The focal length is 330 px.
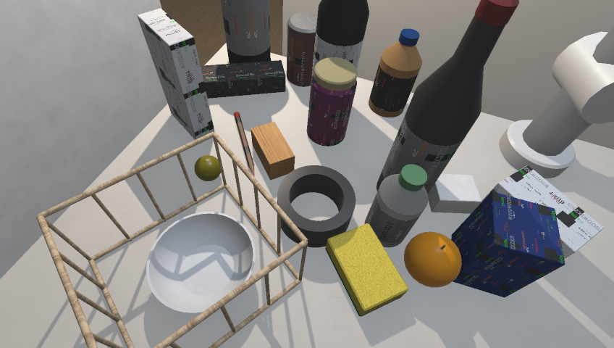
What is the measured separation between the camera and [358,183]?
532mm

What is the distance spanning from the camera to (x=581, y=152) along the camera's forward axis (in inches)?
23.95

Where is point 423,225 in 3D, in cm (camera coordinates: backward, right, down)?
(-49.4, 17.5, 7.6)

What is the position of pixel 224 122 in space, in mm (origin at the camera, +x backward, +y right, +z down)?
(-592, -148, -93)

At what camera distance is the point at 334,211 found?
0.498m

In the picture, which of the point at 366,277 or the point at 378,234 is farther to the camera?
the point at 378,234

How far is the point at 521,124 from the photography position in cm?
59.1

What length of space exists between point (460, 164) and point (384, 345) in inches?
13.00

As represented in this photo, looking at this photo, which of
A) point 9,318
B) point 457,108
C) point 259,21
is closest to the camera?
point 457,108

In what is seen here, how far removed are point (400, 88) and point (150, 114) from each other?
61.5 centimetres

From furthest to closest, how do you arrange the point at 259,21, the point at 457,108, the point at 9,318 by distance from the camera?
the point at 259,21
the point at 9,318
the point at 457,108

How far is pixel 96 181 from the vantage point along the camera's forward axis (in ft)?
1.642

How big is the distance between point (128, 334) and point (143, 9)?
2.108ft

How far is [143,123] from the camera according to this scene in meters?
0.823

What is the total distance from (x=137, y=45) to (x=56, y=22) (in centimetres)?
18.9

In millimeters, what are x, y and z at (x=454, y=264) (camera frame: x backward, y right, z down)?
(-398, 177, 108)

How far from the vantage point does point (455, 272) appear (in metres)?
0.400

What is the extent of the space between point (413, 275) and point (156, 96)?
0.738 metres

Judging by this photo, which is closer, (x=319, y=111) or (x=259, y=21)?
(x=319, y=111)

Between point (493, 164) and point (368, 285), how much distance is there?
1.113 feet

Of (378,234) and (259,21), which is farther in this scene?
(259,21)

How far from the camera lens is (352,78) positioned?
1.551ft

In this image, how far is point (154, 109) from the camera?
2.769 ft
